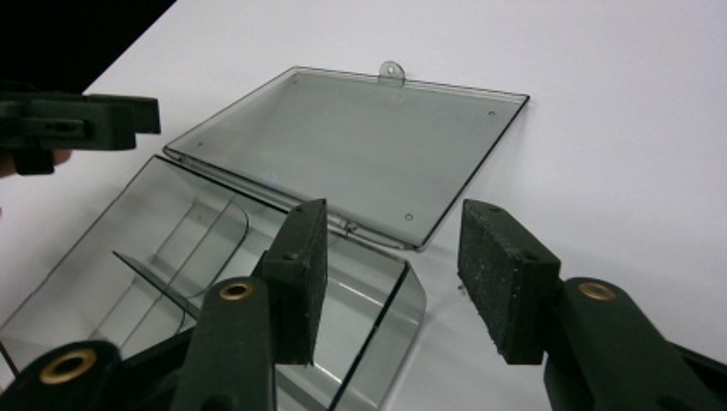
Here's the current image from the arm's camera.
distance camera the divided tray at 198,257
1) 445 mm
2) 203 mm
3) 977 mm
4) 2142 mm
2

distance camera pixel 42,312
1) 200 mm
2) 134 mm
1

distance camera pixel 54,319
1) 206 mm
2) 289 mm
1

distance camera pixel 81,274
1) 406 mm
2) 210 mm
2

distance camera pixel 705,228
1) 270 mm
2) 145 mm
2

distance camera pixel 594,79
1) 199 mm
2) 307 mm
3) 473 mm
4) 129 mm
1

